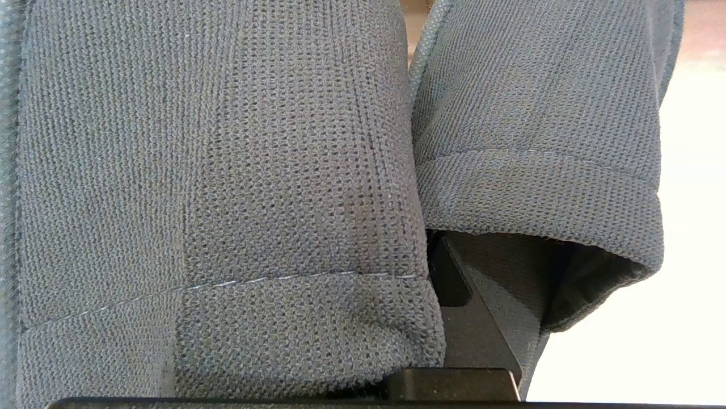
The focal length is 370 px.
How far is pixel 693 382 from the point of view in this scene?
1.796 ft

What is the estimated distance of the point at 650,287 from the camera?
572mm

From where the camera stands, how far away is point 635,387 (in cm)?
54.3
